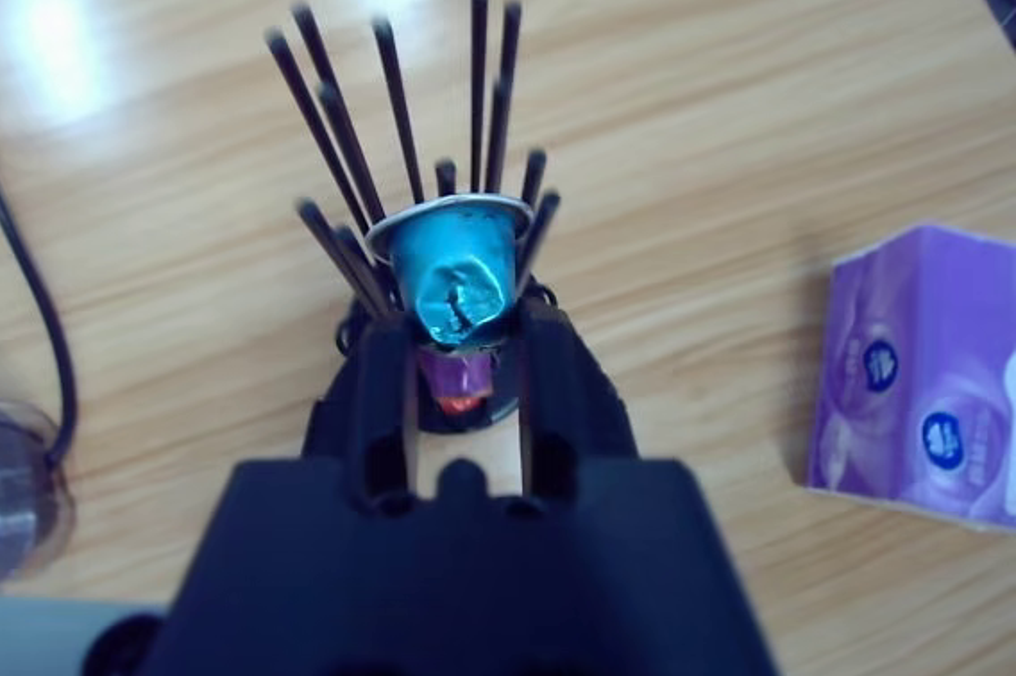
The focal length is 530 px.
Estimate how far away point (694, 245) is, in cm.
29.8
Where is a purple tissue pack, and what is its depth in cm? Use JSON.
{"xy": [927, 374], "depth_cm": 21.5}
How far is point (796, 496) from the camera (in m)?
0.274
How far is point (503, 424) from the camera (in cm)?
28.2
